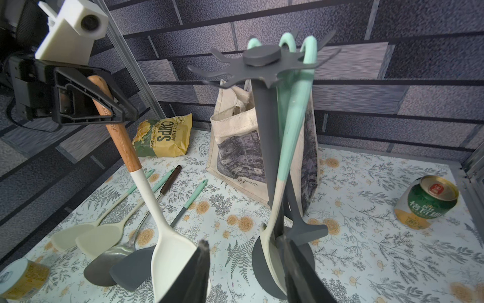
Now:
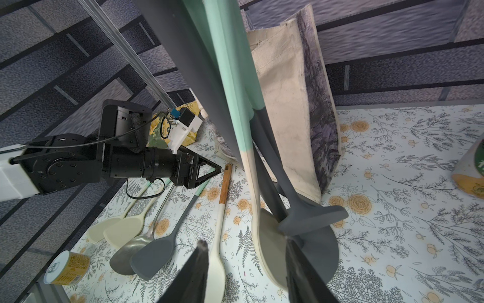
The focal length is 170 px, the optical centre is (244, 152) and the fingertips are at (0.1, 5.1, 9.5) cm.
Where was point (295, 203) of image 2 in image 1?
[299, 221]
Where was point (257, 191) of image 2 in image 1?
[277, 209]
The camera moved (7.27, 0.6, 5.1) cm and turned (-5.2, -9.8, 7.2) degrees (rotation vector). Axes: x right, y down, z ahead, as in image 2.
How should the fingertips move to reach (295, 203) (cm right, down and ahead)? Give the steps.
In image 1: (299, 221)
Lens distortion: small
With the camera's turn undone = (299, 221) rotated by (5.2, 9.8, -7.2) degrees = (339, 199)
Shift in x = 339 - 295 = 44 px
Pixels from centre = 339 - 244 = 95 px
Depth = (focal length * move right - pixels from centre * move ahead) / shift = (170 * 7.27 - 95 * 5.1) / 44 = (1235.9 - 484.5) / 44 = 751.4 / 44 = 17.1 cm
Right of the camera ~ 5.2 cm
Down from the camera ~ 4.8 cm
Offset = (right, down, depth) - fingertips = (5.2, 4.8, 17.1) - (0.1, 5.1, 9.5) = (5.1, -0.3, 7.6) cm
Between the fingers? no
